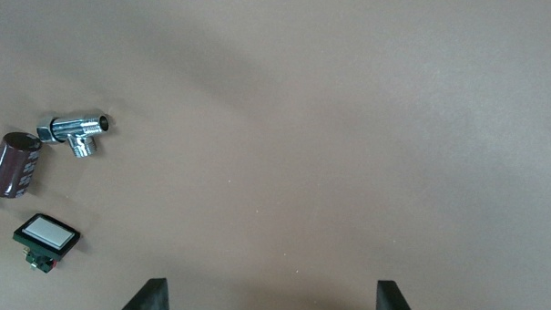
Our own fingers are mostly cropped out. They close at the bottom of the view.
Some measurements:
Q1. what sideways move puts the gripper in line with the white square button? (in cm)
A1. Left 24.5 cm

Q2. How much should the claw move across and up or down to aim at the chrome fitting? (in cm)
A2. Left 18.9 cm / up 8.0 cm

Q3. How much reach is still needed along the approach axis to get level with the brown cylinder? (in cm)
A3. About 17.0 cm

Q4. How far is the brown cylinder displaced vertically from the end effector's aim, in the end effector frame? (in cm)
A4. Up 4.8 cm

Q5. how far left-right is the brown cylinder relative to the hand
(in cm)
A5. Left 25.0 cm

